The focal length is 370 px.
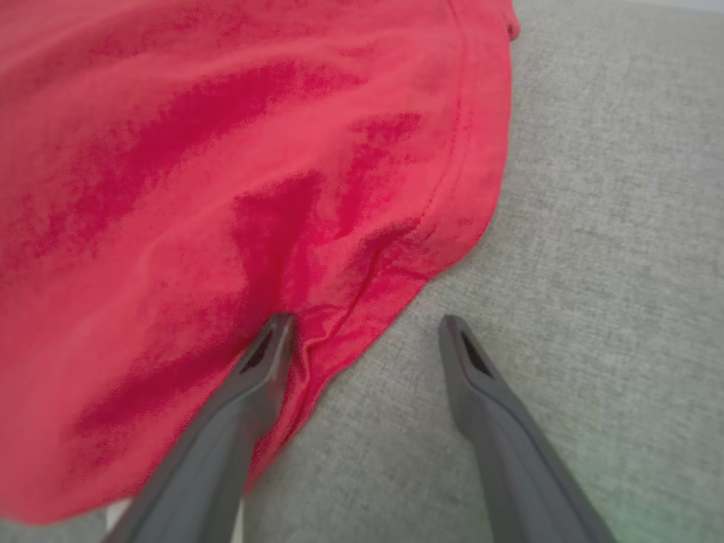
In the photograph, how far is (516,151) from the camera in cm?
12.0

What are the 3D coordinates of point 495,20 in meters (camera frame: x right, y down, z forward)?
(0.051, -0.096, 0.138)

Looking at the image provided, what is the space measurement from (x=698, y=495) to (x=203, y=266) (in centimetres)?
12.1

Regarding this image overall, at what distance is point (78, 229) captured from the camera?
0.109 m

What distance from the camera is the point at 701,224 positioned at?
99mm

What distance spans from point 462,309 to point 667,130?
97 mm

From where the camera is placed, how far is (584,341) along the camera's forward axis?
3.47 inches

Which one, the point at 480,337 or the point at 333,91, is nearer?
the point at 480,337

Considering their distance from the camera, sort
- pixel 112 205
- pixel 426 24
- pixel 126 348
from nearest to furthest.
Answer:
pixel 126 348 → pixel 112 205 → pixel 426 24

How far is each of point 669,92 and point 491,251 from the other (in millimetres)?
100

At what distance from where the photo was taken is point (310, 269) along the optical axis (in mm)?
102

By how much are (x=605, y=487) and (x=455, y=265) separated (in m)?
0.060

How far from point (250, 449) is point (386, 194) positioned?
72 mm

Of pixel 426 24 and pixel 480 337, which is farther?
pixel 426 24

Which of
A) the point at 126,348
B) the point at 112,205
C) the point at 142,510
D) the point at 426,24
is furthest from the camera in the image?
the point at 426,24

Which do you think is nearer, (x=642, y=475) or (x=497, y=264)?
(x=642, y=475)

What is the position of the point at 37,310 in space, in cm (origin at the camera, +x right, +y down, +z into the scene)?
(-9.1, 1.1, 10.3)

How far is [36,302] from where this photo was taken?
0.103m

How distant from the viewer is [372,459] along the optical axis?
0.084 meters

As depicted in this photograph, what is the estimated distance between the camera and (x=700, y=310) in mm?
87

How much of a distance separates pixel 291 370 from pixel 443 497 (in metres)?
0.044

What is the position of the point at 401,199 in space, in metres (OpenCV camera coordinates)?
(0.011, -0.020, 0.103)

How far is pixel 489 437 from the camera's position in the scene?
69mm
